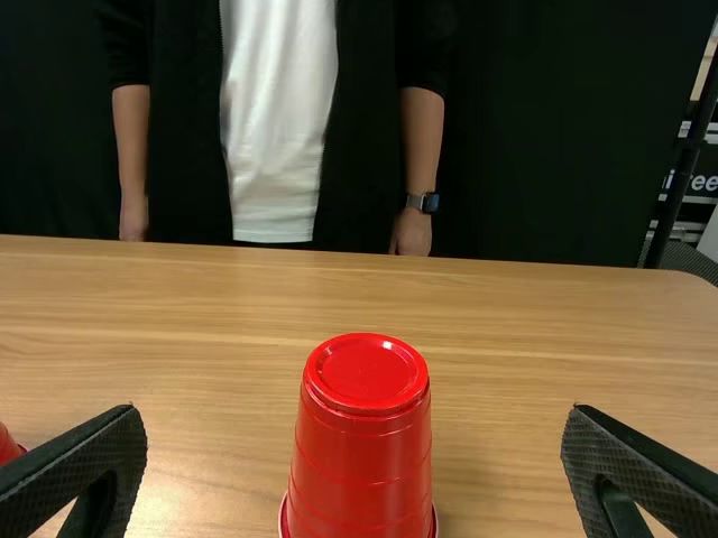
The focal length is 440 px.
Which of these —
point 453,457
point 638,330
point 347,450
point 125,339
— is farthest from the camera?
point 638,330

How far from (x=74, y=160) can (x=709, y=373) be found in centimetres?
96.8

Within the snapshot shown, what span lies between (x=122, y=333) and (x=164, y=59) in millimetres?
386

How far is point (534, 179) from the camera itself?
0.81m

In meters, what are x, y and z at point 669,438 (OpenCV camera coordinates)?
(0.246, 0.130, 0.334)

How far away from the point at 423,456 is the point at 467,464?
123 millimetres

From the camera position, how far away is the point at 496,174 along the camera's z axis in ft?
2.64

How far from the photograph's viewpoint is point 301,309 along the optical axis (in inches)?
19.27

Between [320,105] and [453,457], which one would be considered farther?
[320,105]

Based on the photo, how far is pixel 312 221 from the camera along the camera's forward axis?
0.68m

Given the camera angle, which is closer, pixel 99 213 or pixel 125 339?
pixel 125 339

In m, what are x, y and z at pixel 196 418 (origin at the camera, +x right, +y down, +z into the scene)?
(-0.120, 0.115, 0.337)

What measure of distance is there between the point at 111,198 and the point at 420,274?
0.60 metres

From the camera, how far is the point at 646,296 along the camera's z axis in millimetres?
545

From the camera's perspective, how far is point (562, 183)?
32.17 inches

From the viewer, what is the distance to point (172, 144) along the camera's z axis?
25.08 inches

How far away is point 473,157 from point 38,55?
0.76m

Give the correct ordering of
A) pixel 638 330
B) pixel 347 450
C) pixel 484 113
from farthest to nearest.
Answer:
pixel 484 113
pixel 638 330
pixel 347 450

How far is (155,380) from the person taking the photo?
374mm

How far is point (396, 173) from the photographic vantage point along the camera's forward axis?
67.4 cm

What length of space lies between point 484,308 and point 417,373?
32.8 cm

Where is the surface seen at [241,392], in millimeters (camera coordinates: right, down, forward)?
(-92, 103, 365)
